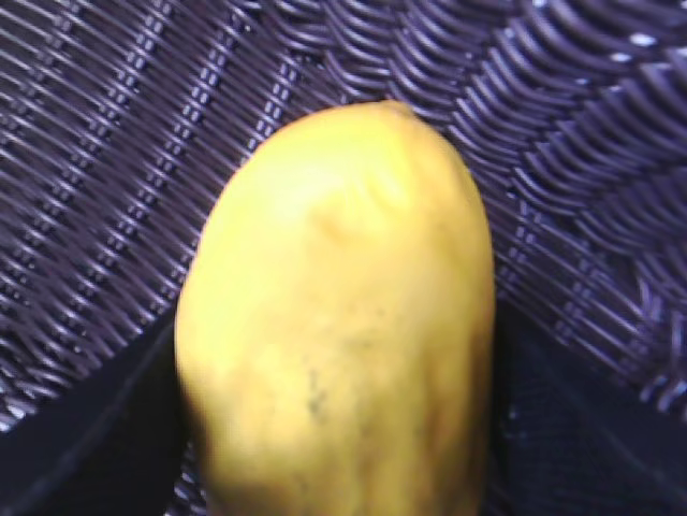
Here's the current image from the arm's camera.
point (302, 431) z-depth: 3.2in.
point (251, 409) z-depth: 3.3in.
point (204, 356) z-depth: 3.5in.
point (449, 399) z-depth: 3.5in.
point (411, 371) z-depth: 3.3in.
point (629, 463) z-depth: 2.5in.
